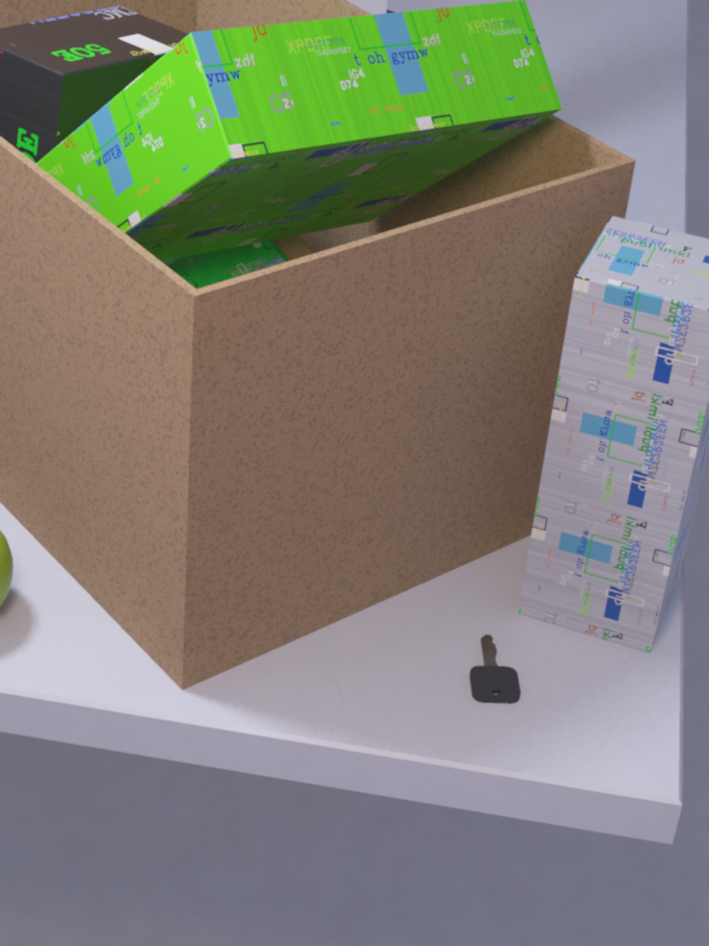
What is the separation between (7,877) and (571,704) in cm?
111.9

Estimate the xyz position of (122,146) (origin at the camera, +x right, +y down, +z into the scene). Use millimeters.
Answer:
(-107, -150, 832)

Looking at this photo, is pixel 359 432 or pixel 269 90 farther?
pixel 359 432

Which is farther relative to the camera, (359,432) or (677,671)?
(677,671)

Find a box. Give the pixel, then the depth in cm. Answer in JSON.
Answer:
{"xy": [304, 124], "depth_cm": 79.6}

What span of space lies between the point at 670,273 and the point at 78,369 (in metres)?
0.281

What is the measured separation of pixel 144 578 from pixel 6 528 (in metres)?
0.131

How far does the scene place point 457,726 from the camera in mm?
870

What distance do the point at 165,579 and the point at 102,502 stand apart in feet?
0.189

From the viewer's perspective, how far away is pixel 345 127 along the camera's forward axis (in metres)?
0.810

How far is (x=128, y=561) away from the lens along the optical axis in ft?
2.882

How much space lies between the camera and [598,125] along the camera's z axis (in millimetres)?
1449

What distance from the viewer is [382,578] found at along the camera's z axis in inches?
36.71

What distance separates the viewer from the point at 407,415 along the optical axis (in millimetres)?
877

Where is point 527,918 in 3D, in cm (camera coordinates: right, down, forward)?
(17.9, 46.1, 187.0)

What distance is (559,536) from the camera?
906 millimetres

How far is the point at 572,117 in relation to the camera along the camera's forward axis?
145.7 centimetres
